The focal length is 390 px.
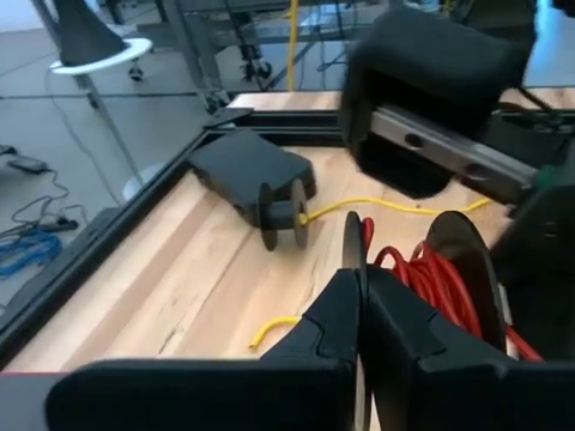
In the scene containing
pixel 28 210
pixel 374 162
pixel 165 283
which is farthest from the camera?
pixel 28 210

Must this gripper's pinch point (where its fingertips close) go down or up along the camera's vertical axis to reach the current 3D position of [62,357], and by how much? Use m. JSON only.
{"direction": "down", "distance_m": 0.098}

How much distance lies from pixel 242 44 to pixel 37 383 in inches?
99.97

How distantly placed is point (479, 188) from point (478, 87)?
36 mm

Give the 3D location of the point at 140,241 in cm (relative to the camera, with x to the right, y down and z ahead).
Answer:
(-16.1, 2.8, 44.2)

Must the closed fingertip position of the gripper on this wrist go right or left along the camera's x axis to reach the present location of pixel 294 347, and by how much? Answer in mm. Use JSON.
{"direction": "left", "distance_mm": 18}

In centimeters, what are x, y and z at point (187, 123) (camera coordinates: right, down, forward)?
(-63.2, -58.5, 254.2)

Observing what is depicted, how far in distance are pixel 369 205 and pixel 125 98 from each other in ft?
10.483

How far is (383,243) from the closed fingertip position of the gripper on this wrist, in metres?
0.264

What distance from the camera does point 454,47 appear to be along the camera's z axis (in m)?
0.092

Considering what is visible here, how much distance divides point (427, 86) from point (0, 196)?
2.669 meters

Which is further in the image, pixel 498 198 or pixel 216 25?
pixel 216 25

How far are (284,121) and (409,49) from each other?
0.494m

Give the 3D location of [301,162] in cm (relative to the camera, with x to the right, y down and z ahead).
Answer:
(1.6, -5.8, 42.3)

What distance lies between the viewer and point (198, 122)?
252.4 cm

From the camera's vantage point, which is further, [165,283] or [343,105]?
[165,283]

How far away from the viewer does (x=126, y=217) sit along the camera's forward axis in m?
0.453

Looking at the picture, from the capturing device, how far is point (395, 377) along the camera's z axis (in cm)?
6.5

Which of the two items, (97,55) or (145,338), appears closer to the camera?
(145,338)

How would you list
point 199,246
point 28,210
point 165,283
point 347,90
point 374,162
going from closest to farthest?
point 347,90 → point 374,162 → point 165,283 → point 199,246 → point 28,210

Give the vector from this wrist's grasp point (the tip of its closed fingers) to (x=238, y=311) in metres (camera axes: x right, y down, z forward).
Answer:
(-0.060, 0.062, 0.228)

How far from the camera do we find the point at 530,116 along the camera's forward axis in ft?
1.453

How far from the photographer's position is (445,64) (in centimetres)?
8.9

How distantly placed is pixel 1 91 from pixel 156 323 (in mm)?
4182

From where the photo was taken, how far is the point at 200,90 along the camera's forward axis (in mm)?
2577

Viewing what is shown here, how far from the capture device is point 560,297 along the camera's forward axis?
0.094 m

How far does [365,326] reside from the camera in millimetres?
83
